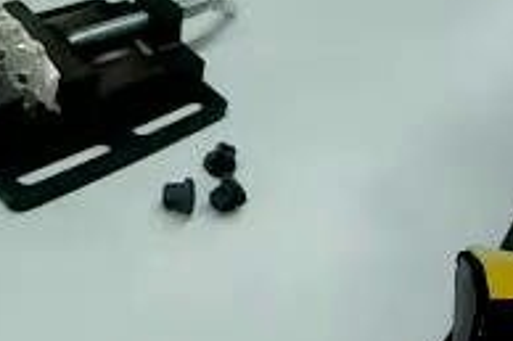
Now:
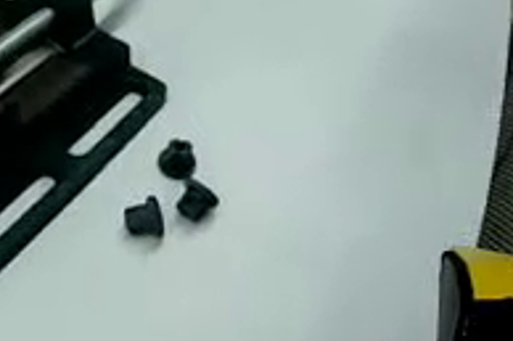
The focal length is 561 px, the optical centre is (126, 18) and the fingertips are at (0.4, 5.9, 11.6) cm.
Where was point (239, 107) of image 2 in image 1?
[286, 135]
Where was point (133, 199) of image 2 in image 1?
[174, 178]
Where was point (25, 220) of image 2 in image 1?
[77, 170]
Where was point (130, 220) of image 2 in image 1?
[167, 194]
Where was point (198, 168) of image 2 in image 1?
[236, 171]
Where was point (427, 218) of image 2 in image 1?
[422, 264]
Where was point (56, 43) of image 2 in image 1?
[144, 44]
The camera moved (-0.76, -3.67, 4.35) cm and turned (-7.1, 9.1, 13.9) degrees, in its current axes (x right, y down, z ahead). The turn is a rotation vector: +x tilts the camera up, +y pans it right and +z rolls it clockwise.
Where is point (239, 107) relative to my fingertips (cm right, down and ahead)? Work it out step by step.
Match in image 1: (286, 135)
Lens distortion: small
Without the rotation = (286, 135) rotated by (7.1, -9.1, -13.9) degrees = (206, 33)
Disparity in y = 33 - 107 = -74 px
Pixels from centre = 33 - 18 = 15 px
Depth = (focal length · move down - pixels from centre · move ahead) / disparity = (561 · (-3.67) - 15 · 4.35) / (-74) = (-2058.87 - 65.25) / (-74) = -2124.12 / (-74) = 28.7 cm
Right of the camera ≈ 5.9 cm
Down from the camera ≈ 4.7 cm
Offset = (right, down, depth) - fingertips = (5.9, 4.7, 28.7) - (0.4, 5.9, 11.6) = (5.5, -1.2, 17.1) cm
Between the fingers? no
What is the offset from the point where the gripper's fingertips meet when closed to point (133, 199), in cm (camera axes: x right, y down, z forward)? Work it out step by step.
Match in image 1: (174, 178)
Lens distortion: small
Without the rotation = (174, 178) rotated by (7.1, -9.1, -13.9) degrees = (113, 100)
Disparity in y = 100 - 199 = -99 px
Pixels from centre = 100 - 18 = 82 px
Depth = (focal length · move down - pixels from centre · move ahead) / disparity = (561 · (-3.67) - 82 · 4.35) / (-99) = (-2058.87 - 356.7) / (-99) = -2415.57 / (-99) = 24.4 cm
Right of the camera ≈ 0.3 cm
Down from the camera ≈ 8.2 cm
Offset = (right, down, depth) - fingertips = (0.3, 8.2, 24.4) - (0.4, 5.9, 11.6) = (-0.1, 2.3, 12.8) cm
Between the fingers? no
